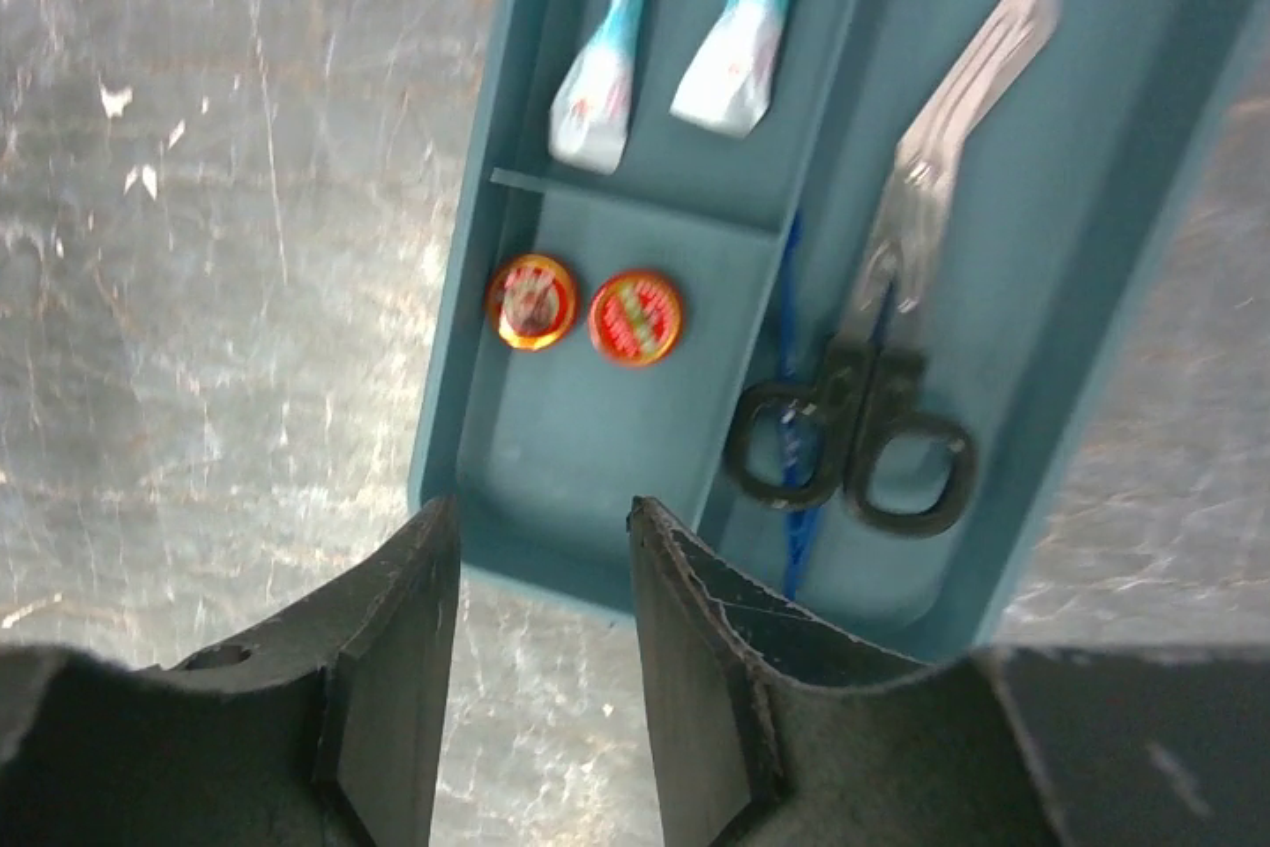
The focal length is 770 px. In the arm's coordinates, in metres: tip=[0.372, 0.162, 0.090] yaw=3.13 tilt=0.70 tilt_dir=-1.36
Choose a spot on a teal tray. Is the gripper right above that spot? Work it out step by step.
Teal tray: at (567, 477)
Going straight down, the gripper lands at: (595, 428)
Offset right in the image ≈ -0.008 m
Offset up in the image ≈ -0.015 m
Image right, in the arm's axes = (cos(yaw), sin(yaw)) = (cos(3.13), sin(3.13)) = (-1.000, 0.012)
Image up, in the arm's axes = (-sin(yaw), cos(yaw)) = (-0.012, -1.000)
Move = offset right · image right + offset up · image up = -0.008 · (-1.000, 0.012) + (-0.015) · (-0.012, -1.000) = (0.008, 0.015) m
Target = tip + move = (0.372, 0.162) + (0.008, 0.015) = (0.380, 0.177) m
Length of the move = √(0.008² + 0.015²) = 0.017 m
Lined up (within 0.02 m)? 0.017 < 0.02, so yes
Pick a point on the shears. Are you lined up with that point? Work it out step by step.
Shears: at (928, 157)
Going straight down, the gripper lands at: (595, 428)
Offset right in the image ≈ 0.083 m
Offset up in the image ≈ 0.073 m
Image right, in the arm's axes = (cos(yaw), sin(yaw)) = (cos(3.13), sin(3.13)) = (-1.000, 0.012)
Image up, in the arm's axes = (-sin(yaw), cos(yaw)) = (-0.012, -1.000)
Move = offset right · image right + offset up · image up = 0.083 · (-1.000, 0.012) + 0.073 · (-0.012, -1.000) = (-0.084, -0.072) m
Target = tip + move = (0.372, 0.162) + (-0.084, -0.072) = (0.288, 0.090) m
Length of the move = √((-0.084)² + (-0.072)²) = 0.111 m
Lined up (within 0.02 m)? 0.111 ≥ 0.02, so no
